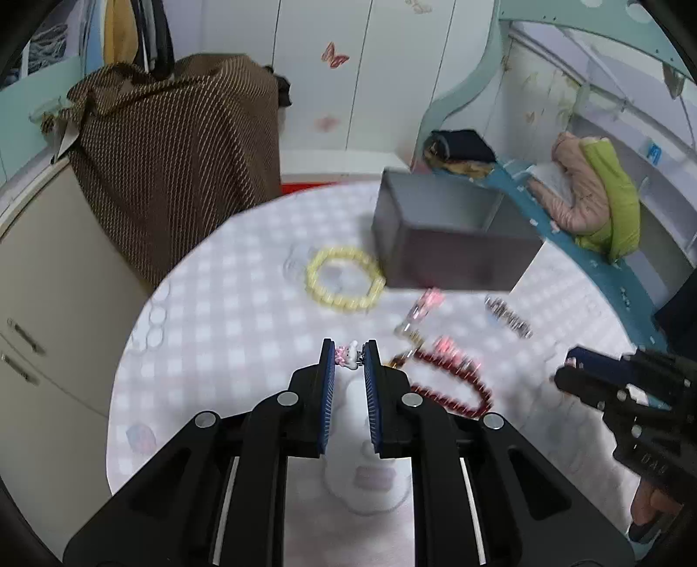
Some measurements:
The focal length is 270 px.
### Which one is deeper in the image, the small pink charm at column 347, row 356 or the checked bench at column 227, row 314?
The checked bench

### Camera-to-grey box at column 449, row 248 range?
About 191 millimeters

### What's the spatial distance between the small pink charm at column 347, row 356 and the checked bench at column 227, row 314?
About 110 millimeters

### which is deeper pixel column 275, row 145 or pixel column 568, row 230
Pixel column 568, row 230

